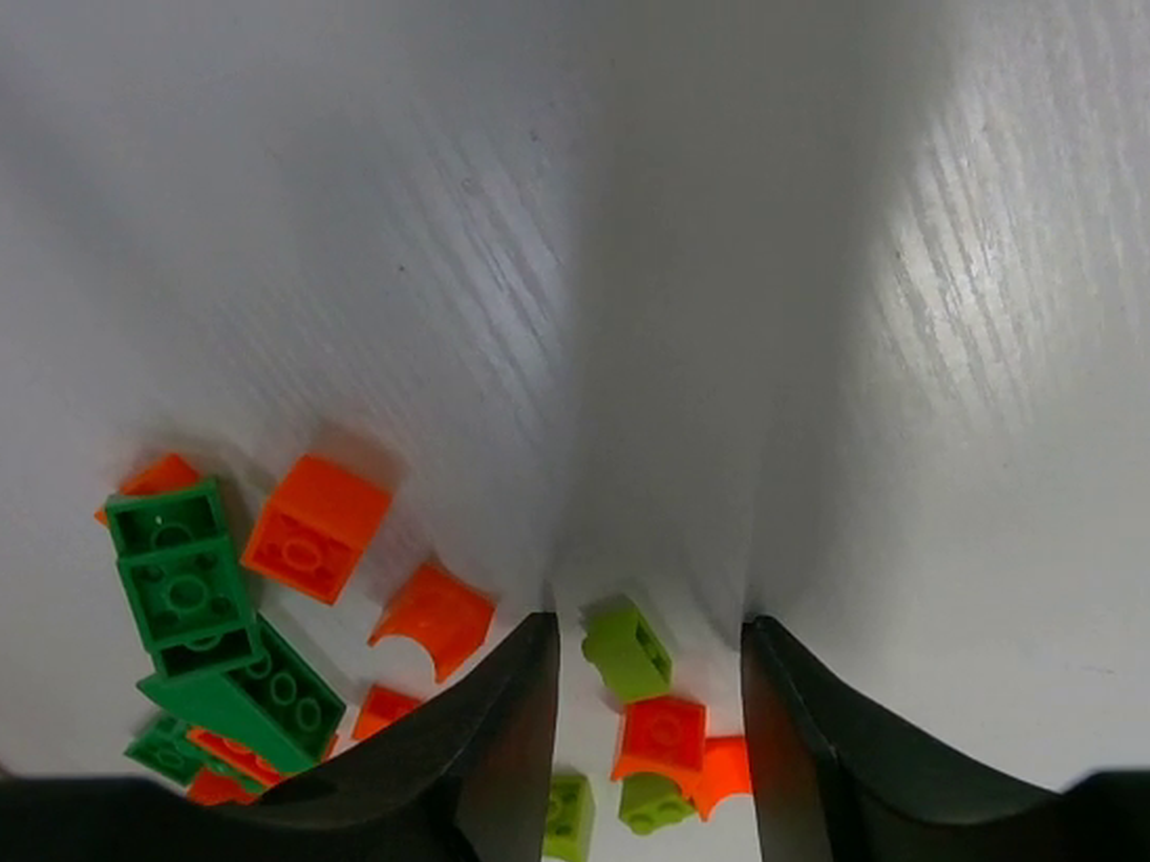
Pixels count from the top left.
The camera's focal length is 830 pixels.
If the robot clears objects from left to right in the image, which does it pick first, the orange brick at [320, 519] or the lime-green brick at [571, 812]? the orange brick
Which side of the orange brick at [320, 519] is the lime-green brick at [571, 812] on, left or right? right
If the image were displayed upside down on a monitor, which of the orange brick at [320, 519] or the lime-green brick at [571, 812] would a viewer see further down the screen? the orange brick
